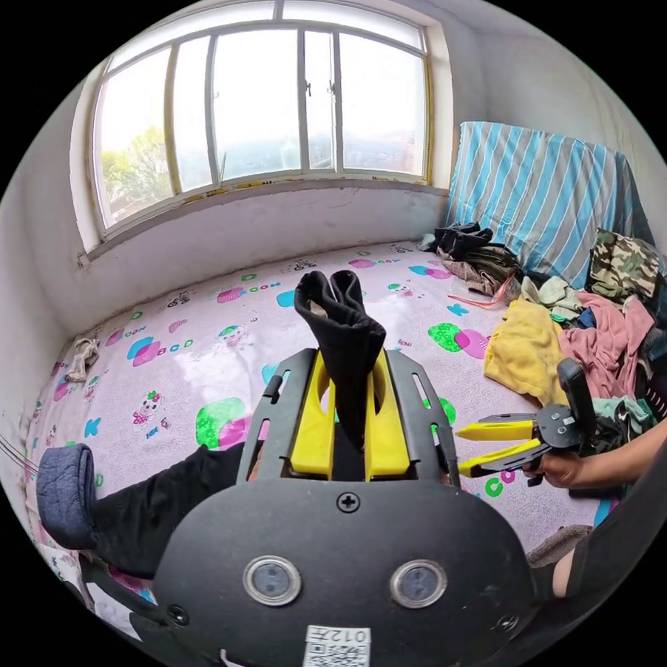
| the surface at [346, 218] camera depth (feet) | 4.8 |
| camera-to-surface at [438, 185] distance (feet) | 5.3 |
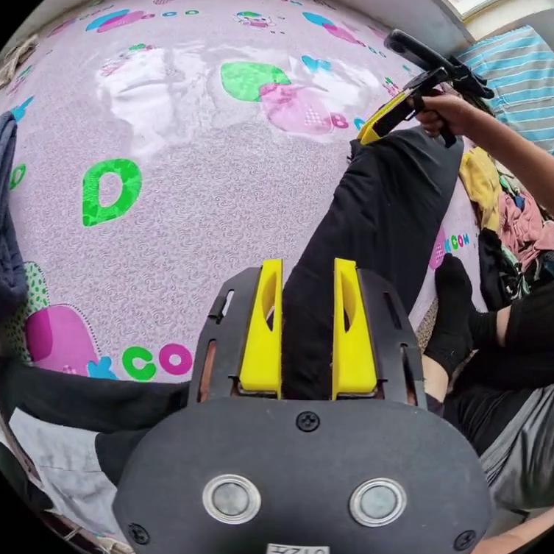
| the surface at [178, 332] camera depth (feet) | 0.7 |
| camera-to-surface at [374, 143] distance (feet) | 1.0 |
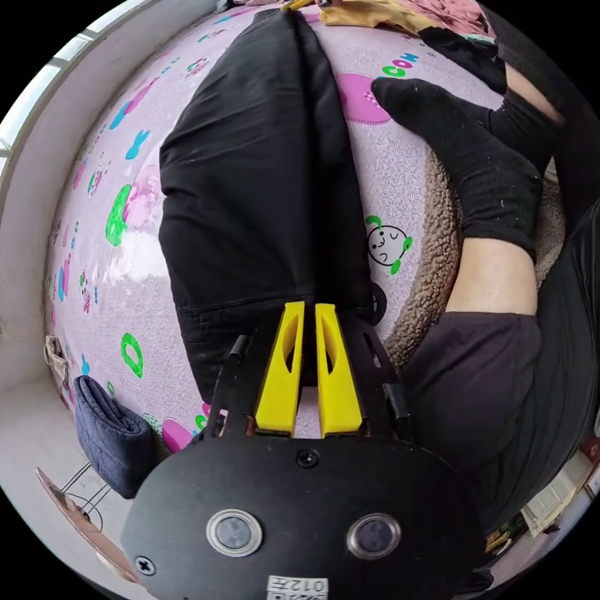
| the surface at [364, 173] camera depth (feet) | 0.7 |
| camera-to-surface at [360, 391] distance (feet) | 0.2 |
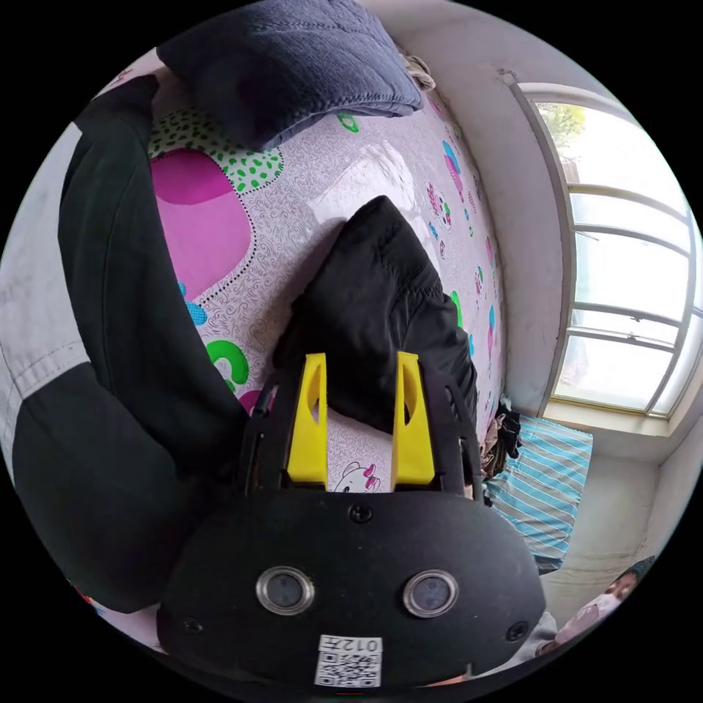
| the surface at [334, 225] camera depth (feet) | 0.7 |
| camera-to-surface at [492, 344] distance (feet) | 3.4 |
